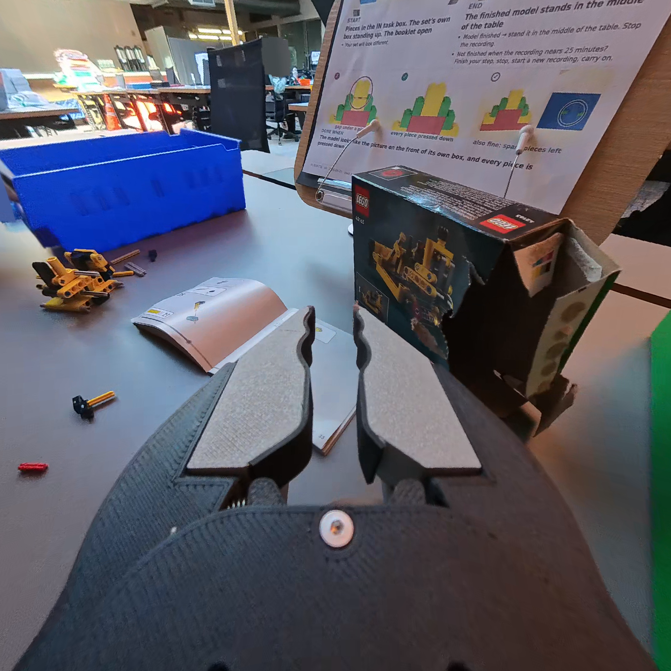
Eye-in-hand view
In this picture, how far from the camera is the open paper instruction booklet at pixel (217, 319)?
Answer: 25.0 centimetres
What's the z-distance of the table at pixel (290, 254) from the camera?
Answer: 38.2 centimetres
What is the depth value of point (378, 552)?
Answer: 4.7 centimetres
